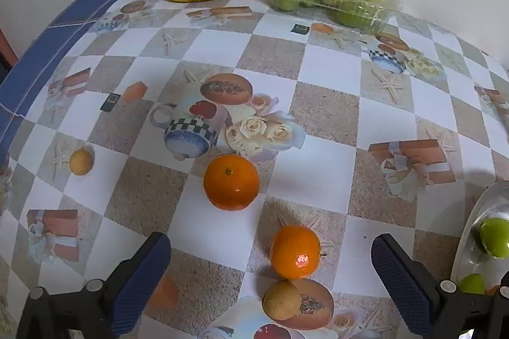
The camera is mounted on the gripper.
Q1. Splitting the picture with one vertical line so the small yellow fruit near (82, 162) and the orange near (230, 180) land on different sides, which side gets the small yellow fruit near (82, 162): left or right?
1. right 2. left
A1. 2

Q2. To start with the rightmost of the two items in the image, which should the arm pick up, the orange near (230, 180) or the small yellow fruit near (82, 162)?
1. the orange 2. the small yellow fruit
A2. 1

